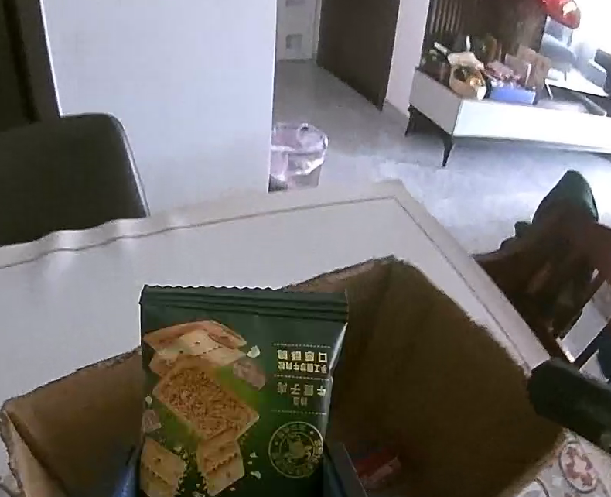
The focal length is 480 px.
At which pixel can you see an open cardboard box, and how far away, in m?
(451, 367), 0.264 m

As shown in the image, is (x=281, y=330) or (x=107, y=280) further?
(x=107, y=280)

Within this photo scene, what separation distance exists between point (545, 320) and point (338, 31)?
288.9 centimetres

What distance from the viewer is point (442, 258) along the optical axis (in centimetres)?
53.1

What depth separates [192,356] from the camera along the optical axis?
0.101 meters

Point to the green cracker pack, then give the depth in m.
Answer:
(233, 451), 0.095 m

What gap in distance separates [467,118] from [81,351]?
83.45 inches

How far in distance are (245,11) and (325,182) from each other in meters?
0.997

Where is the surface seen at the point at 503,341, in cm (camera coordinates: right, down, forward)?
(20.1, 8.5, 44.3)

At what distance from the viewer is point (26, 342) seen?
373 millimetres

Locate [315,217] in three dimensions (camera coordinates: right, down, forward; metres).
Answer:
(0.012, -0.037, 0.562)

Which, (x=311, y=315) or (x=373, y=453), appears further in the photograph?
(x=373, y=453)

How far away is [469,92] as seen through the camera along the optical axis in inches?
79.84

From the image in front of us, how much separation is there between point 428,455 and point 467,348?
95 millimetres

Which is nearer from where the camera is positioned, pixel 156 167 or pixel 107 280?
pixel 107 280

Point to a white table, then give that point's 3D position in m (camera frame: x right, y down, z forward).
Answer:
(155, 258), at (-0.155, 0.008, 0.479)

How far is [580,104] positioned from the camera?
8.427 ft

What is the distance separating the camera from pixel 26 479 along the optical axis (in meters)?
0.151

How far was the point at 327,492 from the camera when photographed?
3.74 inches

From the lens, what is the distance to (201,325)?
10.4 centimetres
